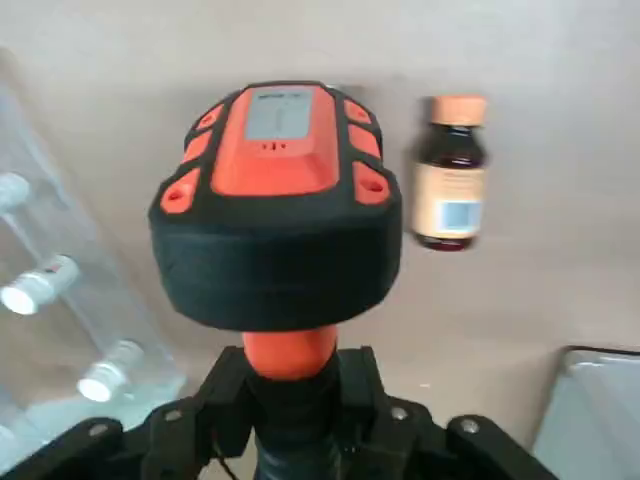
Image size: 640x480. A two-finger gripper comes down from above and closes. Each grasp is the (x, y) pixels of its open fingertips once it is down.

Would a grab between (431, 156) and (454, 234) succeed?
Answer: No

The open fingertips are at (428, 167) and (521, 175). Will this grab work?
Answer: No

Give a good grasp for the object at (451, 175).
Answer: [[398, 167], [495, 171]]

